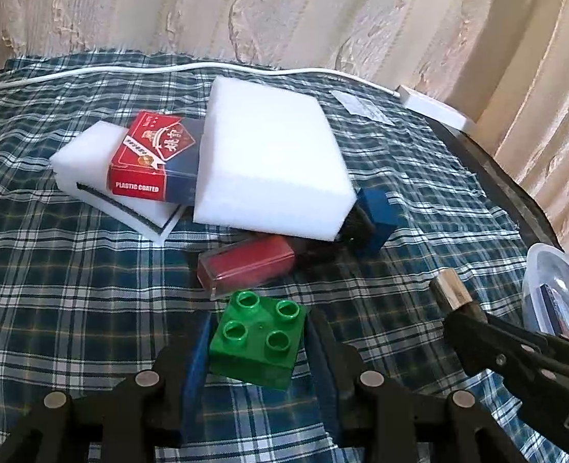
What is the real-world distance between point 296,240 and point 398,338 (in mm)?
83

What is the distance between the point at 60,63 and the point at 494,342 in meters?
0.511

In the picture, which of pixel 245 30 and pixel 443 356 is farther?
pixel 245 30

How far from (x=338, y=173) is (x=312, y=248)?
0.057m

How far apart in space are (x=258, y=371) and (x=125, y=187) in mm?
99

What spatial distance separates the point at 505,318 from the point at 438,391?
11.4cm

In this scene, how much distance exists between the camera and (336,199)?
12.1 centimetres

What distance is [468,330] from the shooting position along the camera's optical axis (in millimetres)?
131

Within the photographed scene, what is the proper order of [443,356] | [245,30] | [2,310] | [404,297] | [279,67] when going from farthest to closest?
[279,67]
[245,30]
[404,297]
[443,356]
[2,310]

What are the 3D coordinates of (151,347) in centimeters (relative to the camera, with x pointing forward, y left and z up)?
(12.4, 5.8, -5.2)

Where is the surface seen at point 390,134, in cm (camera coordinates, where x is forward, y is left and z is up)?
(37.5, -13.7, 12.4)

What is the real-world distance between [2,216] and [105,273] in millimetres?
87

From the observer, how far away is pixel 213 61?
39.4cm

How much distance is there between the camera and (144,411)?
6.3 cm

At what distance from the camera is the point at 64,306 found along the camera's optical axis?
120 millimetres

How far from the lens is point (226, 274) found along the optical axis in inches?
5.77

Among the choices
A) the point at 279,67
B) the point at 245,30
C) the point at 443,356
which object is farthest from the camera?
the point at 279,67

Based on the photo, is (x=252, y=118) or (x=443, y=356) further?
(x=443, y=356)

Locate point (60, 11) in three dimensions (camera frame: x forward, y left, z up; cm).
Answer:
(26.1, 28.8, 29.9)

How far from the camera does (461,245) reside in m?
0.253

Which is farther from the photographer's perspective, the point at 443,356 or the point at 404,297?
the point at 404,297

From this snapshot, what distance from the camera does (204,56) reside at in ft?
1.298

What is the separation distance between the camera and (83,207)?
0.163m
